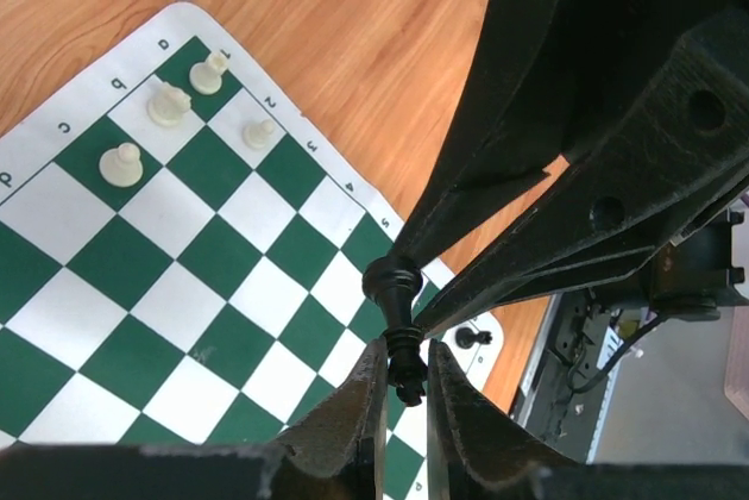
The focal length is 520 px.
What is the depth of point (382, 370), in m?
0.12
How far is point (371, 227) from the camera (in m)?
0.37
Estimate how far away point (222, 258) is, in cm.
30.1
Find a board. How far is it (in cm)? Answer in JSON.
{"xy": [146, 312], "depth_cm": 27.3}
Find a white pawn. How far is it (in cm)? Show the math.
Location: (121, 160)
Endpoints: (117, 148), (123, 188)
Size in the image = sqrt((123 - 117)^2 + (188 - 148)^2) = 40 px
True size ≈ 2.0 cm
Distance = focal length * true size / size in the image = 520 * 2.0 / 40 = 26.0 cm
